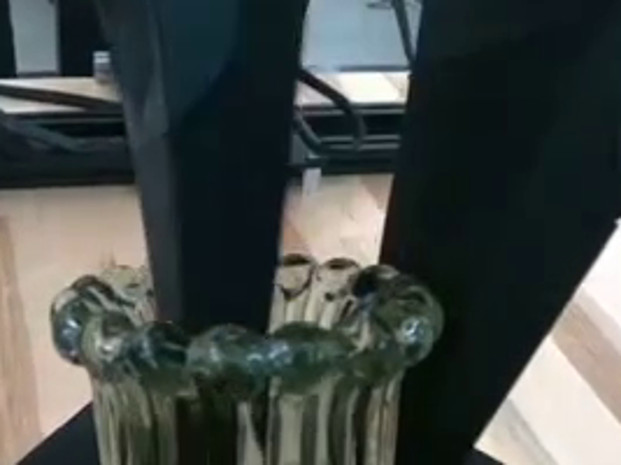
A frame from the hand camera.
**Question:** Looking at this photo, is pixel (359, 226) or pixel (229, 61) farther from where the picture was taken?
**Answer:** pixel (359, 226)

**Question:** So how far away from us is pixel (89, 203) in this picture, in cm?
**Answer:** roughly 46.7 centimeters

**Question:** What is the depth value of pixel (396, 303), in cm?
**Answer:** roughly 7.2 centimeters

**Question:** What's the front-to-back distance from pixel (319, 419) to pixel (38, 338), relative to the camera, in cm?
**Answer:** roughly 29.3 centimeters

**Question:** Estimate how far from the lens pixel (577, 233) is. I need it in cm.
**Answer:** roughly 7.2 centimeters

